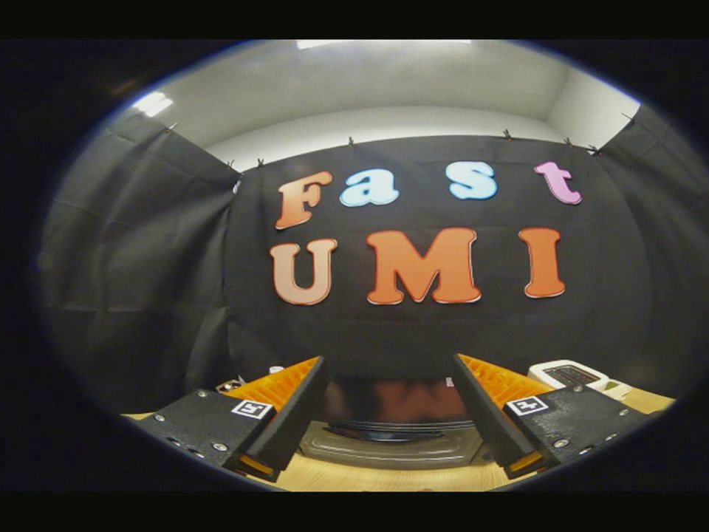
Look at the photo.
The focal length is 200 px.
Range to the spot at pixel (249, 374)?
~69cm
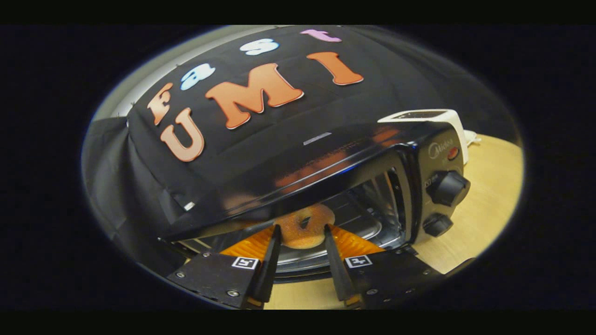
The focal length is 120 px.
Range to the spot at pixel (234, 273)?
~5cm
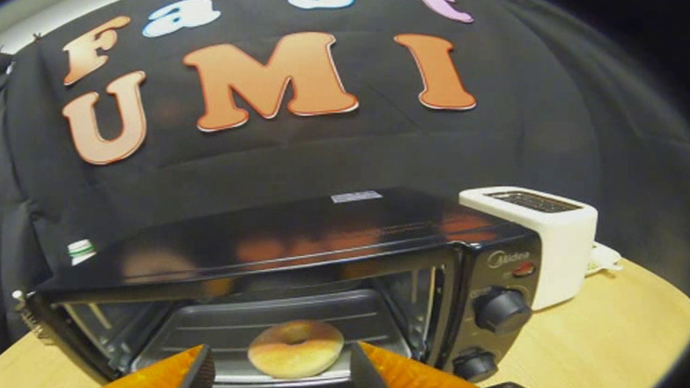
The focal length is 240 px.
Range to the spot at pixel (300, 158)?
~55cm
